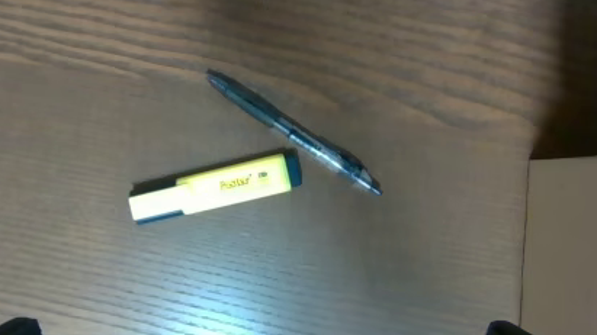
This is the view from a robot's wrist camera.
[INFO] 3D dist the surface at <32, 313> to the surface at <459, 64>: 35 cm
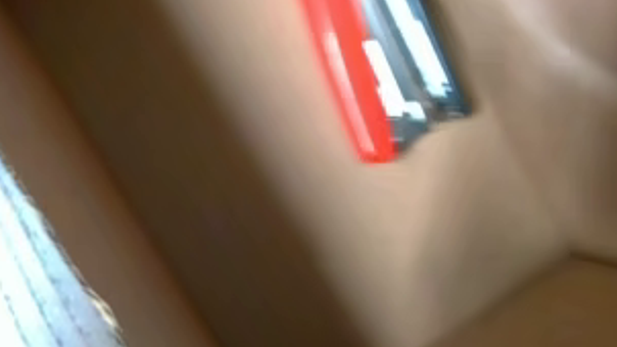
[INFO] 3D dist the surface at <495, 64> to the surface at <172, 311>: 13 cm
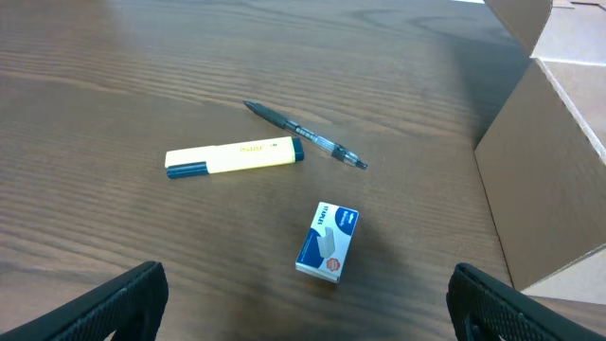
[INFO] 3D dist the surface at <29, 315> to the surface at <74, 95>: 23 cm
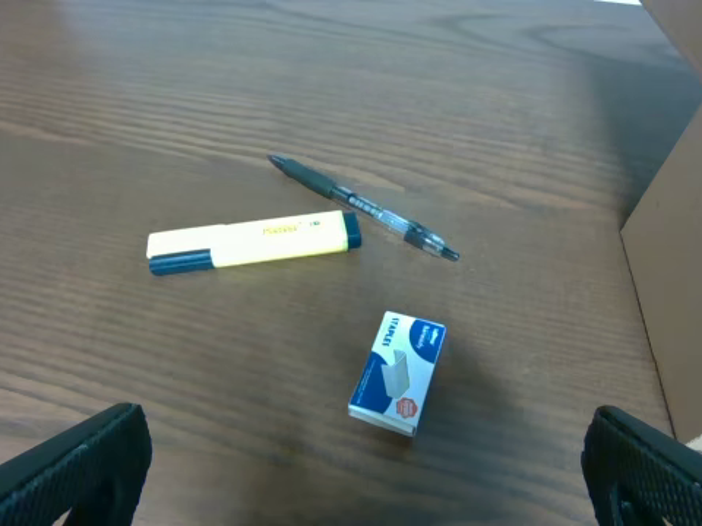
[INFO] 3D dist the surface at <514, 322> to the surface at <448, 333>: 4 cm
